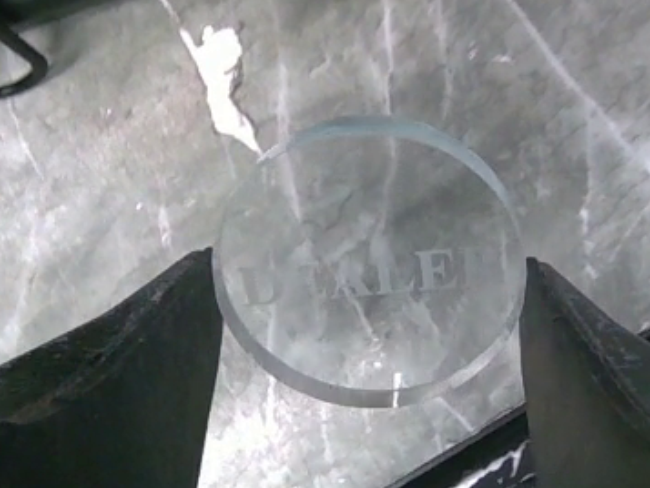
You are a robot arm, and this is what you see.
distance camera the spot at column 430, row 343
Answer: 6.1 in
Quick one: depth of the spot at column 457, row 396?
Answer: 9.0 in
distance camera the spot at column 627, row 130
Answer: 8.3 in
